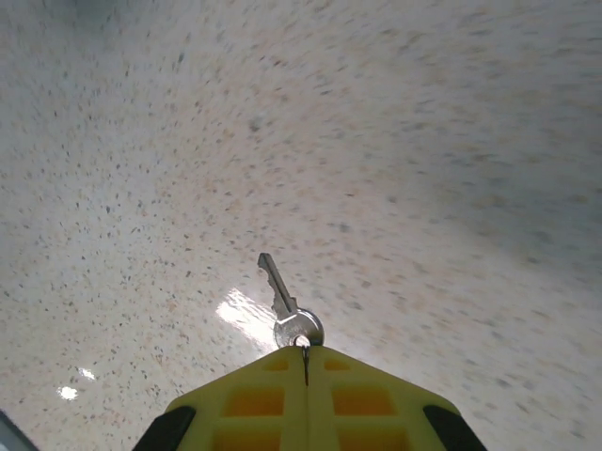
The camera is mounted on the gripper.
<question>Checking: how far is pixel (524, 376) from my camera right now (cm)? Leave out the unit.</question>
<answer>15.5</answer>
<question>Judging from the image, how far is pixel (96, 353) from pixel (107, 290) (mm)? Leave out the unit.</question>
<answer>45</answer>
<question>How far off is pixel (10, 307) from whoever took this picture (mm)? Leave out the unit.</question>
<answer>274</answer>
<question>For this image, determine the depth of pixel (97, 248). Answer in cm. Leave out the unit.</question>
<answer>24.0</answer>
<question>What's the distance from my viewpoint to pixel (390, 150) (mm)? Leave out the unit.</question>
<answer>171</answer>
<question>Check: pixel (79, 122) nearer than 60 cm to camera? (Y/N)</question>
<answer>Y</answer>
